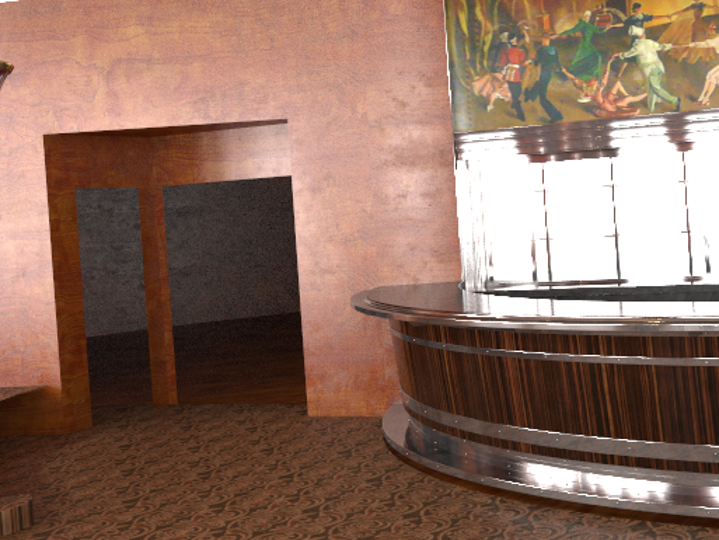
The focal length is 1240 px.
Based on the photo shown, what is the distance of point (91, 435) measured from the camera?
10.3 m

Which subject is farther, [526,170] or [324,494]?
[526,170]

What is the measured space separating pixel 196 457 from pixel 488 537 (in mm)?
3261

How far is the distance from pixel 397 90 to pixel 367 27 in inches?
21.8

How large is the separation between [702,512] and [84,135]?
260 inches

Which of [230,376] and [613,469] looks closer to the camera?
[613,469]

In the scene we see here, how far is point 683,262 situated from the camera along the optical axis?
30.2 feet

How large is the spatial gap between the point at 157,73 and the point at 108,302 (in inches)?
409

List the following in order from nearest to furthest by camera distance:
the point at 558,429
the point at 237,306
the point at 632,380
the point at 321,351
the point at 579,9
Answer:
the point at 632,380, the point at 558,429, the point at 579,9, the point at 321,351, the point at 237,306

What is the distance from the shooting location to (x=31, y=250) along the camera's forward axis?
10.4m

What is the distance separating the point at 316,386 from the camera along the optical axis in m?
10.3

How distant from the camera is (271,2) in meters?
10.2

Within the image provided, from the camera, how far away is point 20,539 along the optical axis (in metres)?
7.02

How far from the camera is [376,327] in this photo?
999cm

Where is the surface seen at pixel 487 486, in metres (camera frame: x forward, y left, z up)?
(7.54, -0.78, -1.31)

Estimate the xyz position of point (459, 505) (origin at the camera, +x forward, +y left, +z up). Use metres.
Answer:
(6.91, -0.55, -1.30)

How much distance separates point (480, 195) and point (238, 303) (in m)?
11.9

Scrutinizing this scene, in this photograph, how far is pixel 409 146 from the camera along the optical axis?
9.84m

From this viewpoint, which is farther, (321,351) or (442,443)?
(321,351)

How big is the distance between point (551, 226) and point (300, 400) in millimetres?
3166

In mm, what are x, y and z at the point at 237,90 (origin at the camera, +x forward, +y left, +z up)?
(10253, 994, 1473)

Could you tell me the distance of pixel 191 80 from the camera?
10263 mm

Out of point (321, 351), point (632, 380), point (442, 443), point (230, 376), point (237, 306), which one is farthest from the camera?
point (237, 306)
